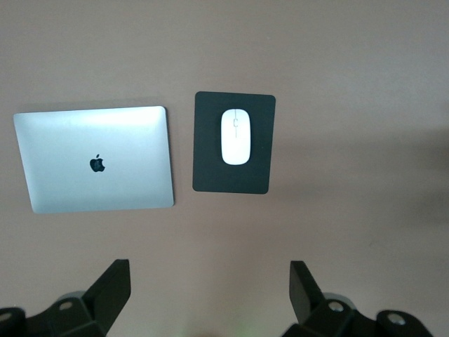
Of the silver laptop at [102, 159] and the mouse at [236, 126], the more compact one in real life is the mouse.
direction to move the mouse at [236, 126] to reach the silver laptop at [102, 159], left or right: left
